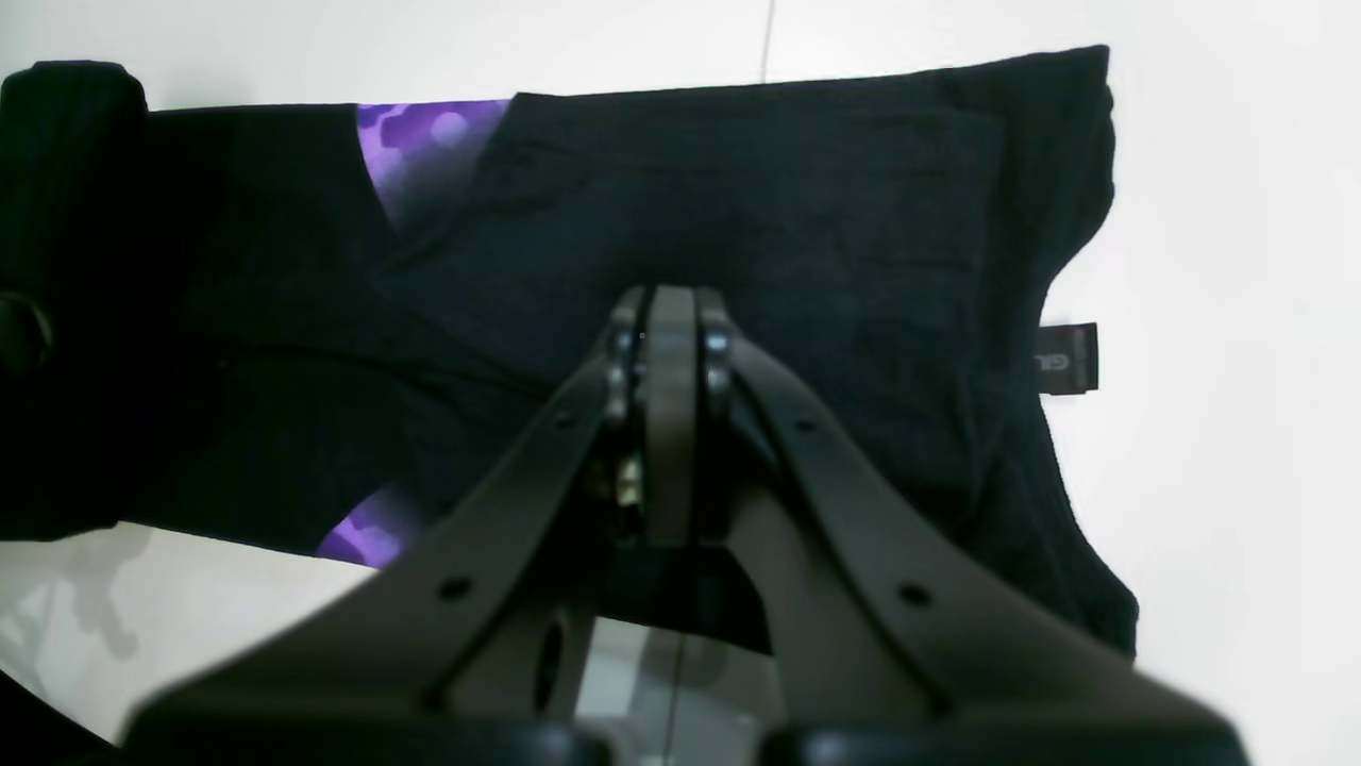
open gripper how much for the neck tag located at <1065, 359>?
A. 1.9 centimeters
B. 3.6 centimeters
A. 1.9 centimeters
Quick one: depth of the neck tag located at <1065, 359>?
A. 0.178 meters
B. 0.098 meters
A. 0.178 meters
